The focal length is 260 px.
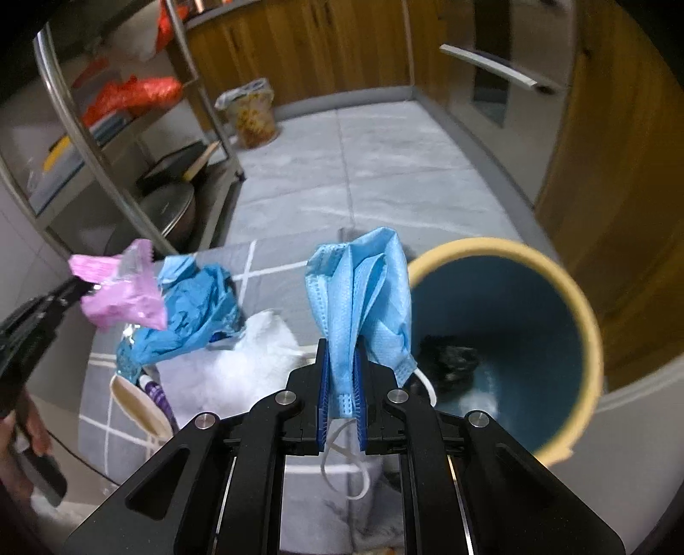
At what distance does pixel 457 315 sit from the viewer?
0.365m

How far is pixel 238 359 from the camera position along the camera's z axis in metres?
0.252

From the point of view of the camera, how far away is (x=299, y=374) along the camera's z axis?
92 mm

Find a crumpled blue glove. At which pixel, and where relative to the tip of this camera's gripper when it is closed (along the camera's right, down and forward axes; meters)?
[193, 312], offset (-0.166, -0.002, 0.129)

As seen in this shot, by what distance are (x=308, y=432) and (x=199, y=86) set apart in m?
0.968

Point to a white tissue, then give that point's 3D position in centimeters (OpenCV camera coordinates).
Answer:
(257,354), at (-8.7, 7.6, 25.3)

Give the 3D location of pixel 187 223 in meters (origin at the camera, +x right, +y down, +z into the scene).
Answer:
(-0.378, -0.141, 0.553)

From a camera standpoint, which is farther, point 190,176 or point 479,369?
point 190,176

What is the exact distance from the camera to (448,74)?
68.2 cm

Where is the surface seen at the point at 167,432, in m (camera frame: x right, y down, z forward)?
(-0.199, 0.174, 0.215)

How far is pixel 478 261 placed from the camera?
0.285 metres

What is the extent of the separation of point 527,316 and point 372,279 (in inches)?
11.52

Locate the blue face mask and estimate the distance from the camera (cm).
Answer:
(364, 295), 12.3 cm

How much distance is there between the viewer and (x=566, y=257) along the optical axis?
1.279 feet

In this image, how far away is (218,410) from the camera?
22.7cm

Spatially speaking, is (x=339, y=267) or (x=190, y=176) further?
(x=190, y=176)

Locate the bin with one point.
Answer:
(573, 299)

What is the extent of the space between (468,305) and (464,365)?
0.097 meters

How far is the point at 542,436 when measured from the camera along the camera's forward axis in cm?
17.9

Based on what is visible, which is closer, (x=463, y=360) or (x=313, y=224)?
(x=463, y=360)

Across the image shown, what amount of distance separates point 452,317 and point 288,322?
240 mm
